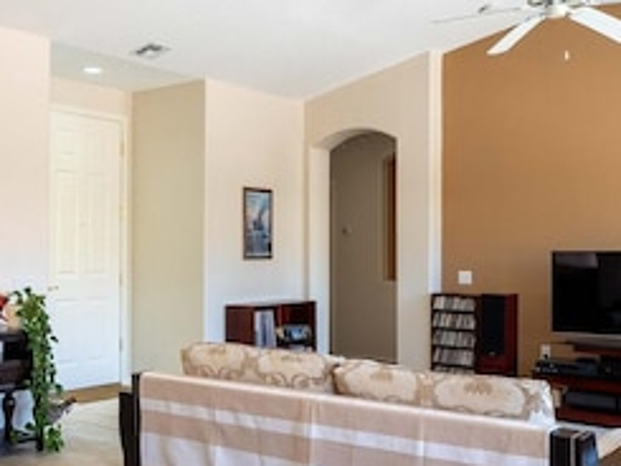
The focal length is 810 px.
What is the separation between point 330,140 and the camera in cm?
806

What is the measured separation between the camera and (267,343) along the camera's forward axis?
7.16 metres

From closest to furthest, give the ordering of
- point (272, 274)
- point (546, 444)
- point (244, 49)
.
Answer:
point (546, 444) → point (244, 49) → point (272, 274)

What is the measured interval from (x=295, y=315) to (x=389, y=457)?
4978 mm

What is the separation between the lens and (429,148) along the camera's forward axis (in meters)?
7.33

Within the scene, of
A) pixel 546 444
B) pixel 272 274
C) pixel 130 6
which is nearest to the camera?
pixel 546 444

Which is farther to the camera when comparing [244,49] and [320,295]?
[320,295]

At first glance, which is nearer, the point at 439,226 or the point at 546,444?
the point at 546,444

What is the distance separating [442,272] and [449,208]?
0.56m

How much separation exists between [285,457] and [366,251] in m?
6.55

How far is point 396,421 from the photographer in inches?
106

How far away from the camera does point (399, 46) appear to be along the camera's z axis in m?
7.11

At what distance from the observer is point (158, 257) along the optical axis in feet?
23.5

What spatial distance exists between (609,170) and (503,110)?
1.01 meters

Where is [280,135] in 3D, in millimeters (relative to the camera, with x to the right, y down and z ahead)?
(-317, -917, 7803)

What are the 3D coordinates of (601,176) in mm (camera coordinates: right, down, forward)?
(2248, -427, 6679)

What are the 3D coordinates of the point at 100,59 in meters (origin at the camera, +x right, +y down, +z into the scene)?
(-1.61, -1.31, 6.09)

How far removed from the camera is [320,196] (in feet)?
26.7

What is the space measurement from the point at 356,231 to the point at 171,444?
20.9ft

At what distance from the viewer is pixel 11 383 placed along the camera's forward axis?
4.62 metres

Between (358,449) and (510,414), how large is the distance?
20.3 inches

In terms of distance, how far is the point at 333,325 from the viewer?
9.46 meters
